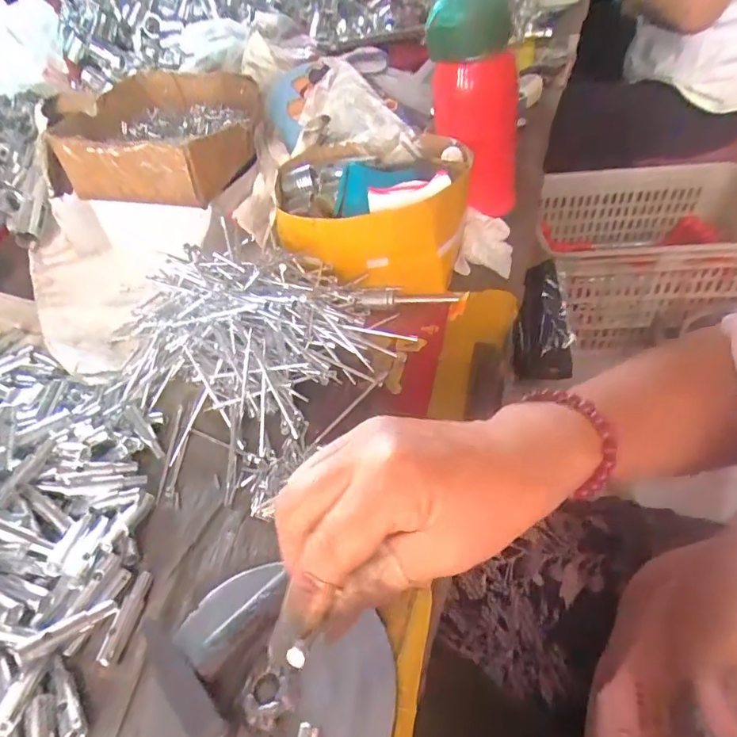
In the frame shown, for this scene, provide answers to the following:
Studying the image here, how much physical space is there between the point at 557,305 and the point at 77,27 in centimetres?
94.1

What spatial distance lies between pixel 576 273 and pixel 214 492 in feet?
2.89

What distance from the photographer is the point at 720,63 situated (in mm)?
1087

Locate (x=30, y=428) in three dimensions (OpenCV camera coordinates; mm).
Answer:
(-240, 43, 356)

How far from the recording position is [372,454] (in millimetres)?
217

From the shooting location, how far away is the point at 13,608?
27.9 cm

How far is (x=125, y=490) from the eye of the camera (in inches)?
13.73

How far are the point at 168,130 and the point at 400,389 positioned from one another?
41.7 cm

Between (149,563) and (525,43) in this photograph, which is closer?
(149,563)

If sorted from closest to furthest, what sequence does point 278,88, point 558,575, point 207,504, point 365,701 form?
point 365,701 < point 207,504 < point 558,575 < point 278,88

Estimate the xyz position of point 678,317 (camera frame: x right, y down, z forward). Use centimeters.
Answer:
(68.2, -11.2, 110.2)

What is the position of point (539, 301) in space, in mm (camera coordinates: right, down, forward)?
(345, -135, 1014)

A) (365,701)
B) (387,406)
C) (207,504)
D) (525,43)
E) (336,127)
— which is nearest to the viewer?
(365,701)

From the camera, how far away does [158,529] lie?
1.133ft

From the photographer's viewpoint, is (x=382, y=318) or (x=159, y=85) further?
(x=159, y=85)

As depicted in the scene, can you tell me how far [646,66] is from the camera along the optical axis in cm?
113.0

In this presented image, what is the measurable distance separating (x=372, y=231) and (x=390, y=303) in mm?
75

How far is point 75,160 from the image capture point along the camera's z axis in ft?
1.52

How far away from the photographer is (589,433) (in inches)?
9.96

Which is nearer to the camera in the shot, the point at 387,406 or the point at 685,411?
the point at 685,411

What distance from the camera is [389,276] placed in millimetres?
452

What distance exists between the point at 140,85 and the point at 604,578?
0.69m

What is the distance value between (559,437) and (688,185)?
4.319 feet
